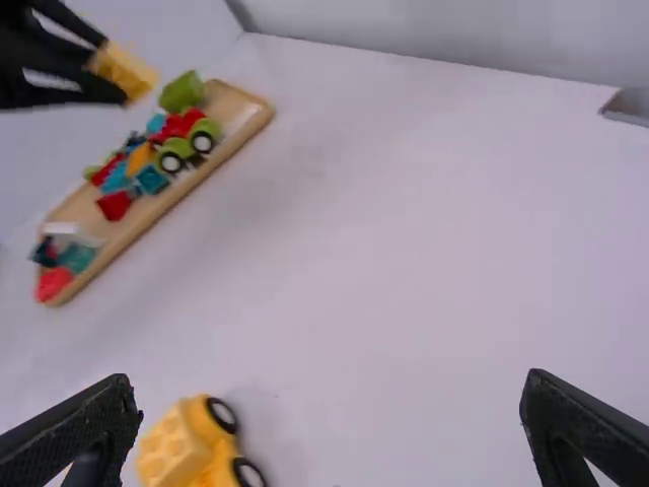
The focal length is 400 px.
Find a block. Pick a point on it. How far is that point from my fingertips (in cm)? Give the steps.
Where the fingertips would meet: at (328, 394), depth ≈ 9.5 cm
Block: at (112, 63), depth ≈ 22.9 cm
Ahead = object depth − fingertip depth = 22.9 − 9.5 = 13.4 cm
Right of the fingertips ≈ -12.5 cm
Down from the fingertips ≈ -14.2 cm
Distance = √(ahead² + right² + down²) = √(13.4² + (-12.5)² + (-14.2)²) = 23.2 cm
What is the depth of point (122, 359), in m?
0.357
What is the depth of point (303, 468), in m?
0.224
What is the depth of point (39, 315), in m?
0.484
